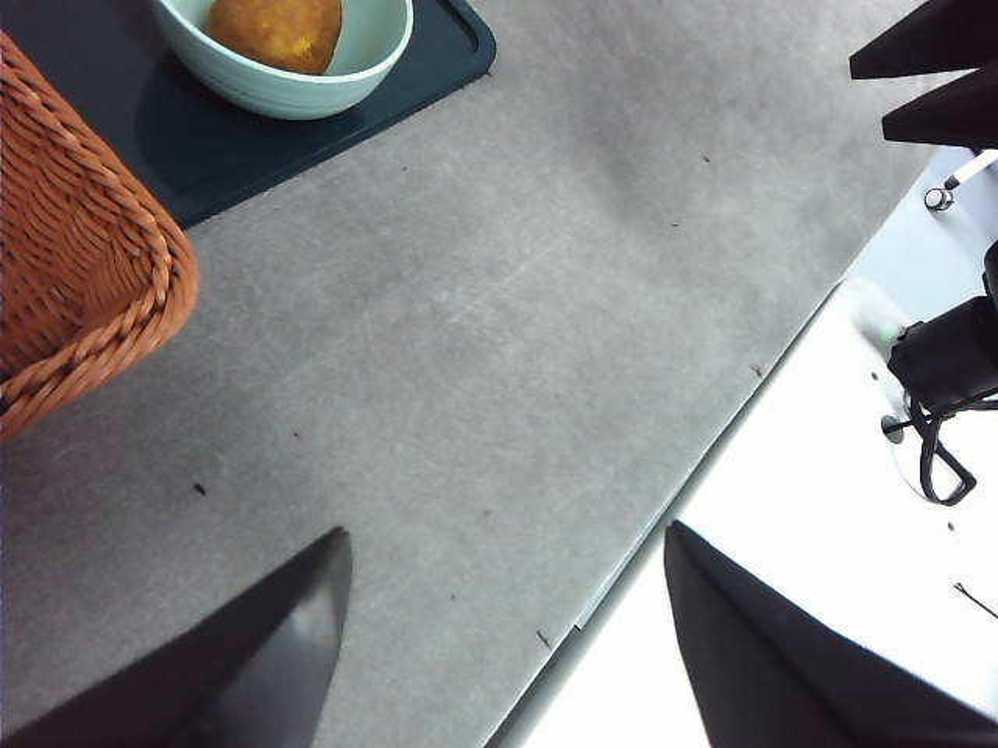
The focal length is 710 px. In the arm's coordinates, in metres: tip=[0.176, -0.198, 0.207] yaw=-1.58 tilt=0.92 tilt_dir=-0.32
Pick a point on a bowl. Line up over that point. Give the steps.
Bowl: at (376, 35)
Going straight down, the gripper lands at: (339, 666)
Offset right in the picture ≈ -0.022 m, ignoring height (the point only appears right of the landing spot because of the viewpoint)
Offset up in the picture ≈ 0.292 m
Picture right, in the arm's axes = (cos(yaw), sin(yaw)) = (cos(-1.58), sin(-1.58)) = (-0.009, -1.000)
Picture up, in the arm's axes = (-sin(yaw), cos(yaw)) = (1.000, -0.009)
Move = offset right × picture right + offset up × picture up = -0.022 × (-0.009, -1.000) + 0.292 × (1.000, -0.009) = (0.292, 0.019) m
Goal = tip + move = (0.176, -0.198) + (0.292, 0.019) = (0.468, -0.179) m
Distance to move = √(0.292² + 0.019²) = 0.293 m
Already lined up (within 0.02 m)? 0.293 ≥ 0.02, so no
